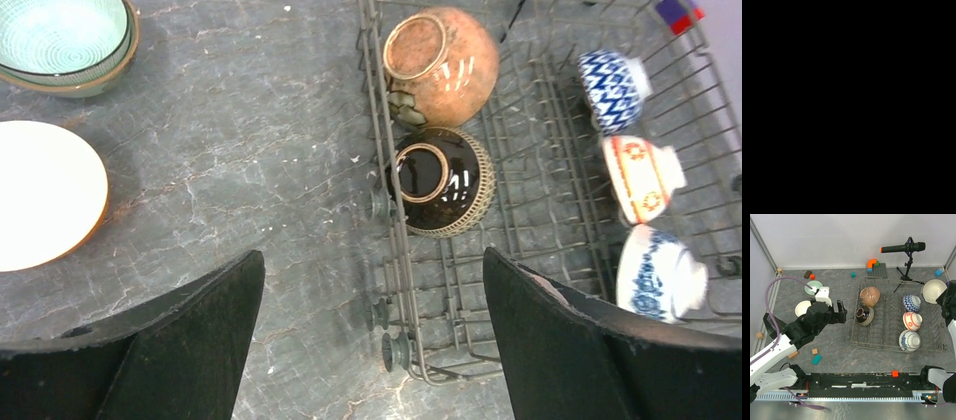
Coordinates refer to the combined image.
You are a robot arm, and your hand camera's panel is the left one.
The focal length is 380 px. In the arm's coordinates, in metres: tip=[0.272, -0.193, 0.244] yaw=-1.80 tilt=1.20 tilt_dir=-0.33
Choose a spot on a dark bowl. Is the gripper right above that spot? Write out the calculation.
Dark bowl: at (442, 179)
Going straight down, the gripper lands at: (313, 301)
Gap right in the image: about 0.095 m
Gap up in the image: about 0.094 m
Image right, in the arm's axes = (cos(yaw), sin(yaw)) = (cos(-1.80), sin(-1.80)) = (-0.227, -0.974)
Image up, in the arm's axes = (-sin(yaw), cos(yaw)) = (0.974, -0.227)
Move = gap right * image right + gap up * image up = 0.095 * (-0.227, -0.974) + 0.094 * (0.974, -0.227) = (0.070, -0.114) m
Target = tip + move = (0.272, -0.193) + (0.070, -0.114) = (0.342, -0.307) m
Distance to move = sqrt(0.070^2 + (-0.114)^2) = 0.134 m
Lined up (within 0.02 m)? 0.134 >= 0.02, so no
